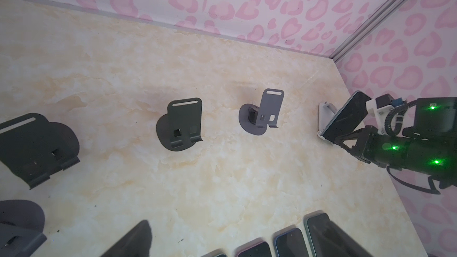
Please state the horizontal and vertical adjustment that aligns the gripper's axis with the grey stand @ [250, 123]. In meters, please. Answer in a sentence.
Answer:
To center the grey stand @ [250, 123] on the tool axis, the gripper moves 0.05 m to the right and 0.10 m down.
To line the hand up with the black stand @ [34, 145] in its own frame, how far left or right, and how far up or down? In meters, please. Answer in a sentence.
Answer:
The sideways and vertical offset from the gripper's axis to the black stand @ [34, 145] is 0.26 m to the left and 0.03 m down.
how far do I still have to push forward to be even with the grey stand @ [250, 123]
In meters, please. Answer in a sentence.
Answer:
Along the gripper's pointing direction, the grey stand @ [250, 123] lies ahead of the fingertips by 0.35 m.
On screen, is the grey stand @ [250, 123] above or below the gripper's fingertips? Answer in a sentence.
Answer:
The grey stand @ [250, 123] appears above the gripper's fingertips in the camera image.
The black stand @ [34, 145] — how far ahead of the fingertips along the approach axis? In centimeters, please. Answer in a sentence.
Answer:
The approach-axis offset between the TCP and the black stand @ [34, 145] is 14 cm.
